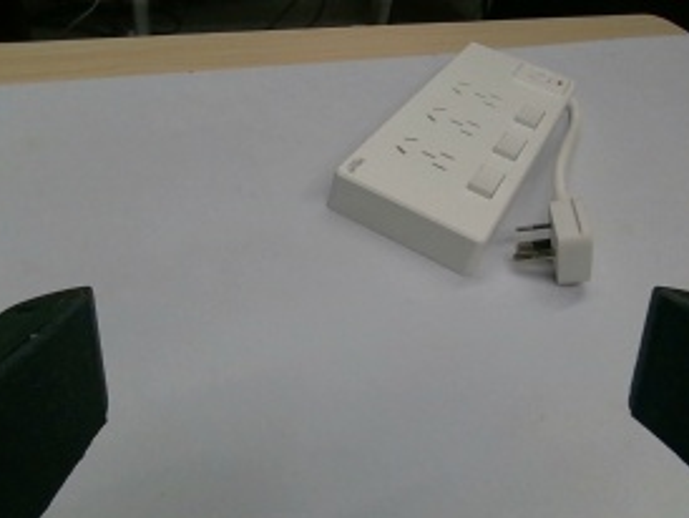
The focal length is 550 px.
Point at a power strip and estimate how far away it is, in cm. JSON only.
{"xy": [426, 184], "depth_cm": 28.9}
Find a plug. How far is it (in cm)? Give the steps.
Pixel: (556, 242)
Endpoints: (553, 202), (553, 270)
Size in pixels = 270 - 202 = 68 px
Actual size ~ 3.5 cm
Distance from the camera = focal length * actual size / size in pixels = 550 * 3.5 / 68 = 28.3 cm
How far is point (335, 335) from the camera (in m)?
0.24
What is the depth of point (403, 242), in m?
0.29
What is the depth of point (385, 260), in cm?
28.2
